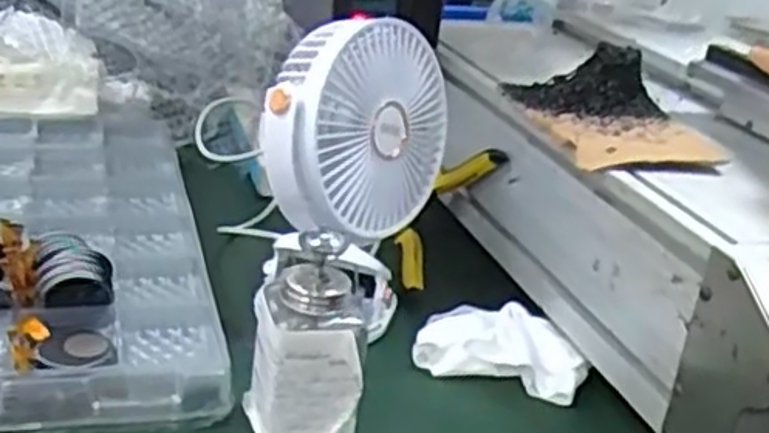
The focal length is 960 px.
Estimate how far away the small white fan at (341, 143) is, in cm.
65.5
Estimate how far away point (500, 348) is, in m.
0.62
